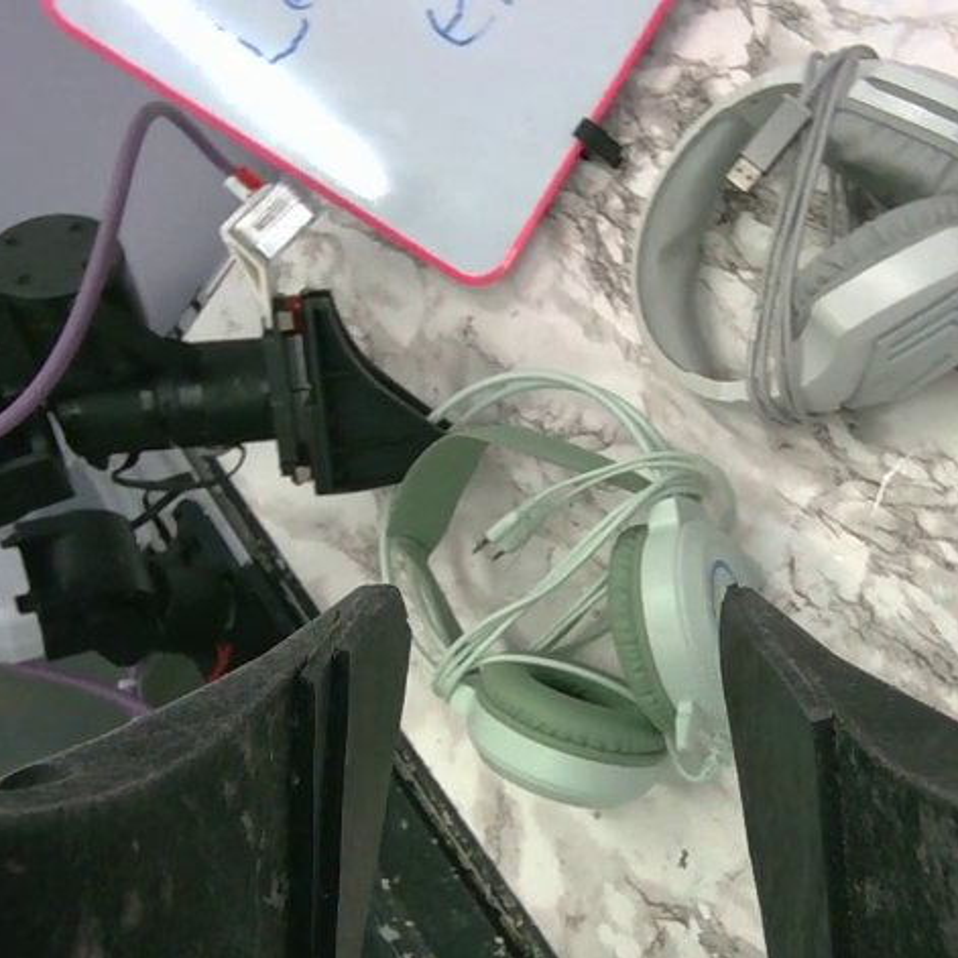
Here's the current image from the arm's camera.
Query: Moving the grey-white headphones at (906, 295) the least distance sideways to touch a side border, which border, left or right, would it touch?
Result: right
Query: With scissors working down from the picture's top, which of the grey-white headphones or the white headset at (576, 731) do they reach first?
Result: the grey-white headphones
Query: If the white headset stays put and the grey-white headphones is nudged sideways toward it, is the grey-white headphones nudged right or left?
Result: left
